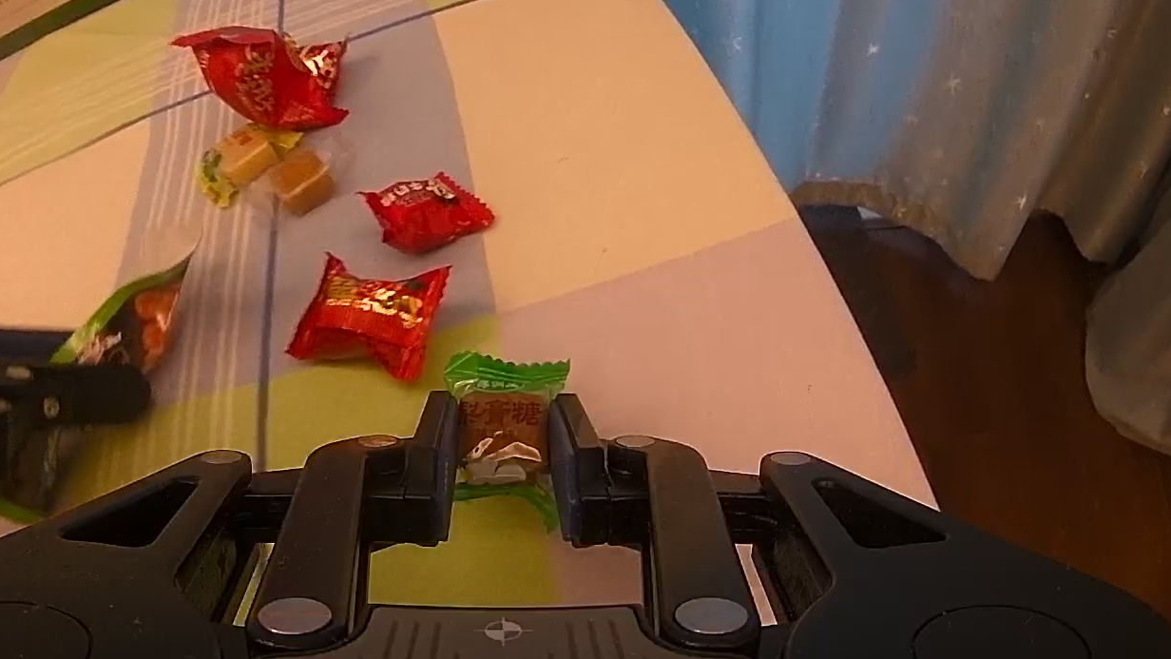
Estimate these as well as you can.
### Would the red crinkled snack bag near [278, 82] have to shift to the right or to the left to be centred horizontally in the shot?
right

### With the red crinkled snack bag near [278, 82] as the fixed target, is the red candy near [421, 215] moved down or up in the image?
up

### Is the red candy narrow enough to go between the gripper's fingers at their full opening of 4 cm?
yep

